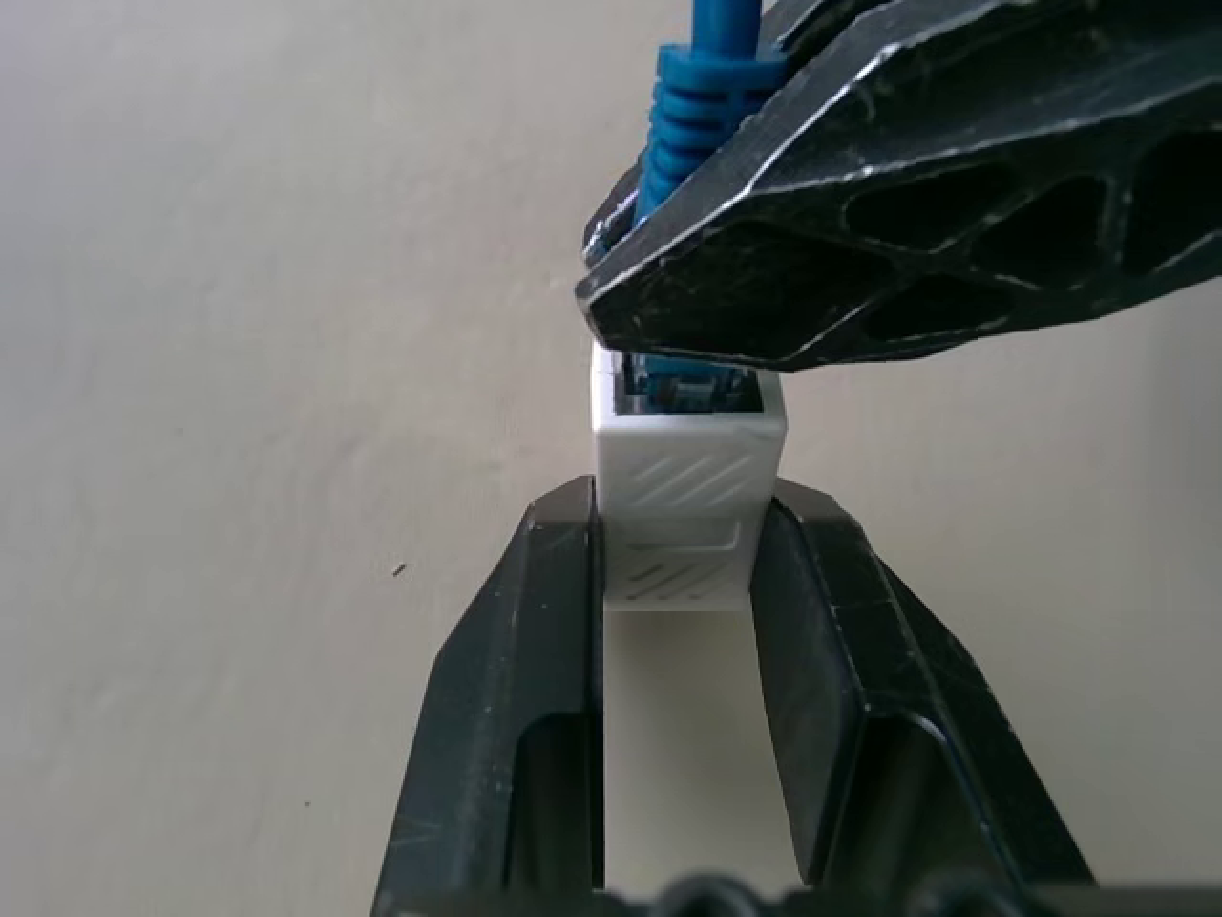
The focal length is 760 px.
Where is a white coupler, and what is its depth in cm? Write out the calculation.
Position in the image: (686, 499)
Opposite edges: (596, 477), (774, 477)
Apparent span = 774 − 596 = 178 px
Physical span ≈ 1.9 cm
Distance = focal length × physical span ÷ apparent span = 760 × 1.9 ÷ 178 = 8.1 cm
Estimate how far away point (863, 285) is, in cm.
6.1
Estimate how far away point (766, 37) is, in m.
0.067
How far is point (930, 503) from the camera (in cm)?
11.6
